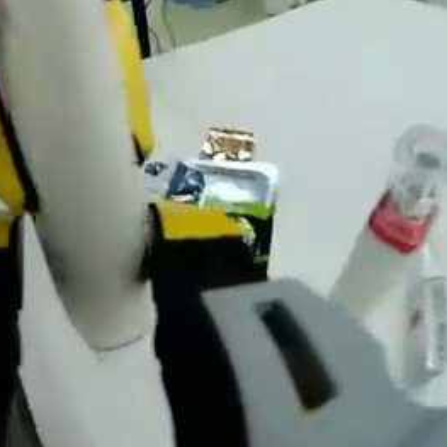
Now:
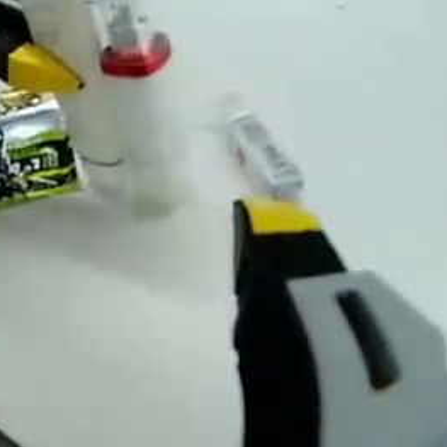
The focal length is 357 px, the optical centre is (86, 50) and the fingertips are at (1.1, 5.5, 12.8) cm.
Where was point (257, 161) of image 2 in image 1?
[428, 336]
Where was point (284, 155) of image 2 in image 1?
out of view
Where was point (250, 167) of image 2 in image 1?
[418, 335]
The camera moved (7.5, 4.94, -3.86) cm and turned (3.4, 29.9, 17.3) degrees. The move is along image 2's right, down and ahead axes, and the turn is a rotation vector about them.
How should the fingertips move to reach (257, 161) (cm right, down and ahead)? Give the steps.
Match in image 1: (428, 336)
Lens distortion: too large to triangulate
Depth by eye: about 22.4 cm
Right of the camera: about 12.1 cm
Down from the camera: about 7.9 cm
From the fingertips = (right, down, depth) - fingertips = (12.1, 7.9, 22.4) - (1.1, 5.5, 12.8) = (11.0, 2.4, 9.6) cm
Would closing now pinch that exact spot? no
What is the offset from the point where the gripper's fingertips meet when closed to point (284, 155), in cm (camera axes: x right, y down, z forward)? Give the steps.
Match in image 1: out of view, so can't triangulate
Depth by eye: about 21.7 cm
Right of the camera: about 14.0 cm
Down from the camera: about 7.4 cm
From the fingertips = (right, down, depth) - fingertips = (14.0, 7.4, 21.7) - (1.1, 5.5, 12.8) = (12.9, 1.9, 8.9) cm
Would closing now pinch that exact spot? no
